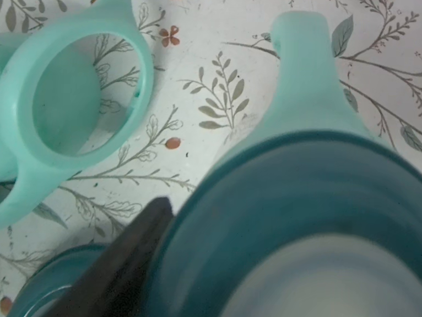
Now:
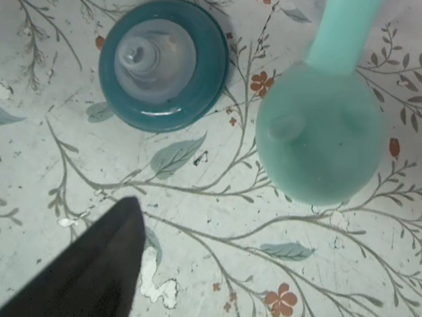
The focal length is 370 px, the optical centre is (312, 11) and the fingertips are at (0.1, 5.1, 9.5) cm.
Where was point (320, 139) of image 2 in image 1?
out of view
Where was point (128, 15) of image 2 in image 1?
[40, 268]
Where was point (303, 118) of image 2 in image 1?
out of view
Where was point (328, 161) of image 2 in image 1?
out of view
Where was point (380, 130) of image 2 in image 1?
out of view
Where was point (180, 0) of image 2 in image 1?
[101, 239]
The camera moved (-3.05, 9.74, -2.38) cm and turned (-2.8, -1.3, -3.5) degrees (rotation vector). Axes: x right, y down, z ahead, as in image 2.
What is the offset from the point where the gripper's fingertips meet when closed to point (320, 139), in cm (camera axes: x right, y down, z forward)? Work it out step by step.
Match in image 1: out of view, so can't triangulate
Depth ≈ 16.4 cm
Right of the camera ≈ 0.3 cm
Down from the camera ≈ 5.3 cm
Offset = (right, down, depth) - fingertips = (0.3, 5.3, 16.4) - (0.1, 5.1, 9.5) = (0.2, 0.2, 6.9) cm
Between the fingers? no
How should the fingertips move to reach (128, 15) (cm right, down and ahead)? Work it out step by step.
Match in image 1: (40, 268)
Lens distortion: small
Corrected for the turn = (40, 268) rotated by (2.8, 1.3, 3.5) degrees = (47, 222)
Shift in y = 222 - 15 = 207 px
Pixels from centre = 222 - 11 = 211 px
Depth = (focal length × move down - pixels from centre × move ahead) / shift = (370 × 9.74 - 211 × (-2.38)) / 207 = (3603.8 - (-502.18)) / 207 = 4105.98 / 207 = 19.8 cm
Right of the camera = (x - centre x) × depth / focal length = (128 - 312) × 19.8 / 370 = -9.8 cm
Down from the camera = (y - centre y) × depth / focal length = (15 - 11) × 19.8 / 370 = 0.2 cm
Offset = (right, down, depth) - fingertips = (-9.8, 0.2, 19.8) - (0.1, 5.1, 9.5) = (-9.9, -4.9, 10.3) cm
Between the fingers? no
